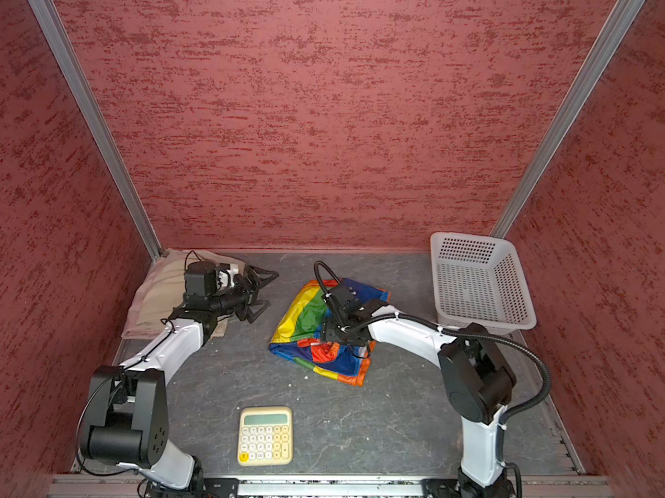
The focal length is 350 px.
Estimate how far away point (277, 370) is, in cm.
95.4
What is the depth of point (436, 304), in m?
0.979
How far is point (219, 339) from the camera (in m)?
1.006
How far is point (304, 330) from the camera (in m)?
0.996
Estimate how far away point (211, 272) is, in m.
0.714
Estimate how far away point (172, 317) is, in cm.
65.8
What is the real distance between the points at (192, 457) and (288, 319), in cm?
42.5
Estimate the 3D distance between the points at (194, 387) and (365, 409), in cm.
45.1
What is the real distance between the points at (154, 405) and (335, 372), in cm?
54.5
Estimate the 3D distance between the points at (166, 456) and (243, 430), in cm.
28.8
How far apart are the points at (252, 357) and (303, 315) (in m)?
0.187
